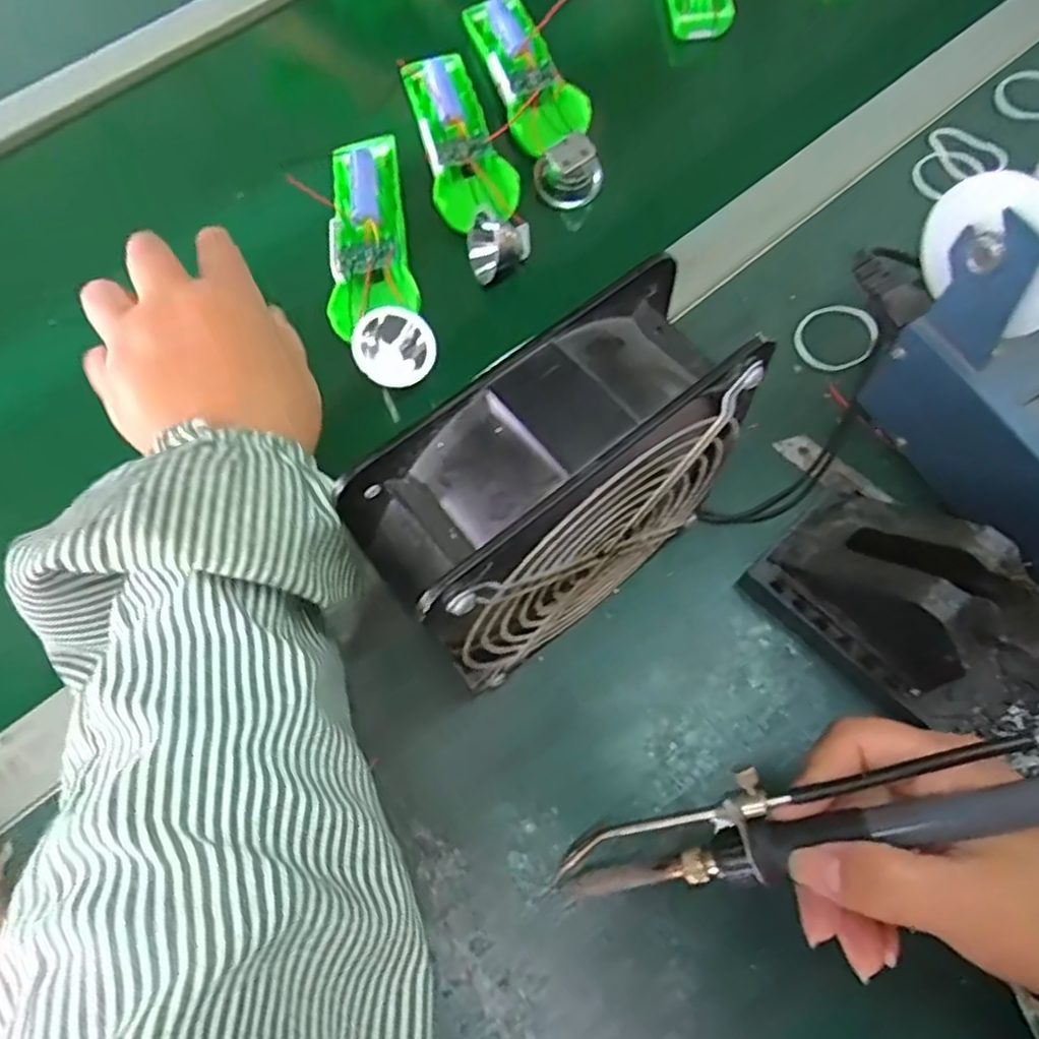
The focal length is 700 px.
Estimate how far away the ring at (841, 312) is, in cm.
39.8
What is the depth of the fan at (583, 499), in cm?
28.9
